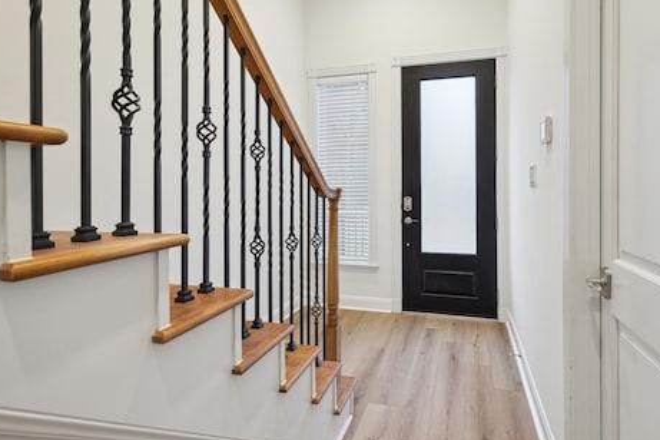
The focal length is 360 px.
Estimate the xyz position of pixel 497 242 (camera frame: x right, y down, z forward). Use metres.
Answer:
(1.53, 0.20, 3.16)

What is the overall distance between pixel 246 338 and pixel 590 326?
1.15m

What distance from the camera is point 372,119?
3498 millimetres

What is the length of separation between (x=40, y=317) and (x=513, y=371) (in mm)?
2545

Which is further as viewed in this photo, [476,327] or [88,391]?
[476,327]

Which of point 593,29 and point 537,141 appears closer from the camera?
point 593,29

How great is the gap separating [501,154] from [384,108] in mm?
1183

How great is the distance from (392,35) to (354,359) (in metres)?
2.91

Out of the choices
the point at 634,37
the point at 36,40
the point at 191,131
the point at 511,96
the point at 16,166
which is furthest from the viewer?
the point at 511,96

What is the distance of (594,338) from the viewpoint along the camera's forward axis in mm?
1129

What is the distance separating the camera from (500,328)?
3.05 meters

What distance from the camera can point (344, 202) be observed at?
12.4ft

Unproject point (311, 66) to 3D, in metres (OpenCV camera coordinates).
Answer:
(-0.17, -1.59, 3.73)

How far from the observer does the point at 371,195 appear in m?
3.58

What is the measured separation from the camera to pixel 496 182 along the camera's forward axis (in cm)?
311

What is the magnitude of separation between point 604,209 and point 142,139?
2103 mm

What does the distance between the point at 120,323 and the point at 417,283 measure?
303cm

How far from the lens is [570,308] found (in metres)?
1.16

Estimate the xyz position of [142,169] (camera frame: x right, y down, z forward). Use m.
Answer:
(-0.97, -0.27, 2.04)

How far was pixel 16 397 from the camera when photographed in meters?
0.57

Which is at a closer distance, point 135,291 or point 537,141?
point 135,291

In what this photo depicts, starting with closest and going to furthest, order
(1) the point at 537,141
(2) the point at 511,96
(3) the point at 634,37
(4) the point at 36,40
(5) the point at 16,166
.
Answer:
(5) the point at 16,166 < (4) the point at 36,40 < (3) the point at 634,37 < (1) the point at 537,141 < (2) the point at 511,96

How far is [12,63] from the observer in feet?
4.70
